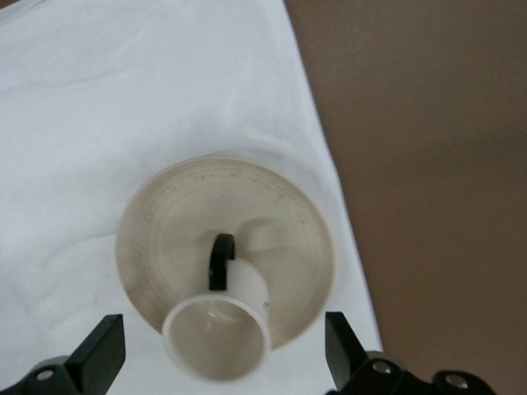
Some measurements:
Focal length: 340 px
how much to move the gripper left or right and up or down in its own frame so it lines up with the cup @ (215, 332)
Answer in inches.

0.9 in to the left and 4.3 in down

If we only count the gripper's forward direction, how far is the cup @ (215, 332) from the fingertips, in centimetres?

18.8 cm

